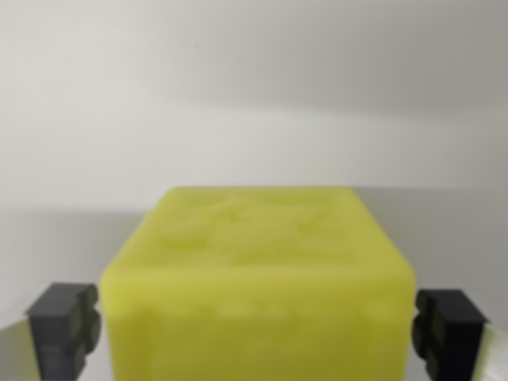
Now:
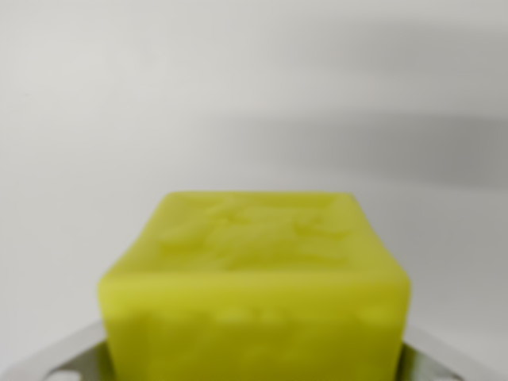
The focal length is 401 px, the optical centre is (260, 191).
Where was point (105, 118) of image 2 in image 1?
out of view
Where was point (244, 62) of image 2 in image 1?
[196, 32]
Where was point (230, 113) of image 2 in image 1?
[159, 187]
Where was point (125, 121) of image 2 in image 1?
out of view
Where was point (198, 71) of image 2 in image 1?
[48, 63]
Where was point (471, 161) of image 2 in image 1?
out of view
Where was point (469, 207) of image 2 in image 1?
out of view
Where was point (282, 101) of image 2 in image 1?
[315, 153]
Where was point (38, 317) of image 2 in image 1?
out of view
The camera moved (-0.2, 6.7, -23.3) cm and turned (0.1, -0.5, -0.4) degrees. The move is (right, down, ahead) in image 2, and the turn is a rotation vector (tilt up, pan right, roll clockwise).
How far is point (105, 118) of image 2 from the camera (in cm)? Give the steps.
Match in image 1: out of view, so can't triangulate
Depth by eye ≈ 35.3 cm
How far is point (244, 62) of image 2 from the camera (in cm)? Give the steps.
Match in image 1: (196, 32)
Lens distortion: small
With the camera's turn undone = (196, 32) rotated by (-0.1, 0.5, 0.4) degrees = (201, 33)
Disparity in x = 201 − 244 = -43 px
Pixels from centre = 201 − 260 = -59 px
Depth = (focal length × move right − pixels from centre × move ahead) / disparity = (401 × (-0.2) − (-59) × (-23.3)) / (-43) = (-80.2 − 1374.7) / (-43) = -1454.9 / (-43) = 33.8 cm
